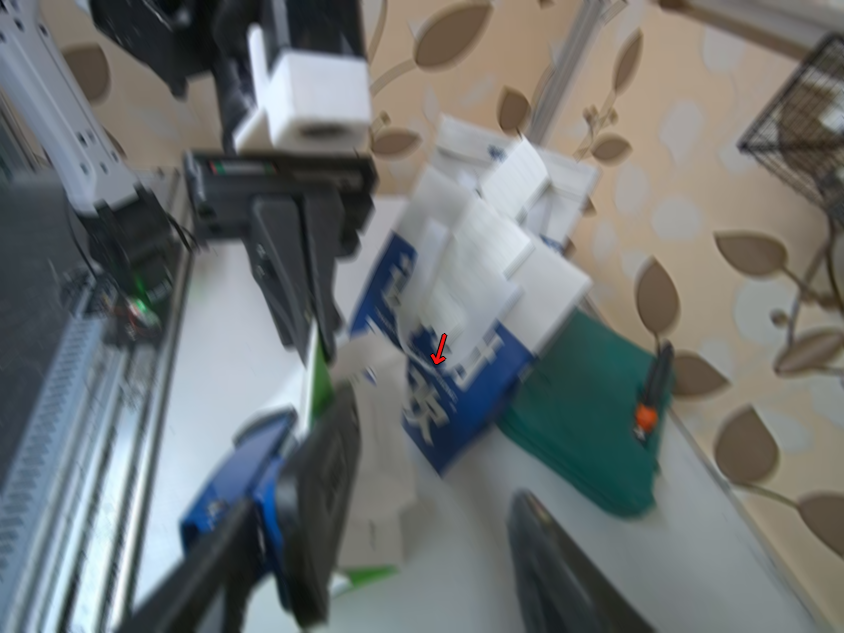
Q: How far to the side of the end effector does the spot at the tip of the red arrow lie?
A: Estimate: 6.5 cm right.
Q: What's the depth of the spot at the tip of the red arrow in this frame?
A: 39.7 cm from the camera.
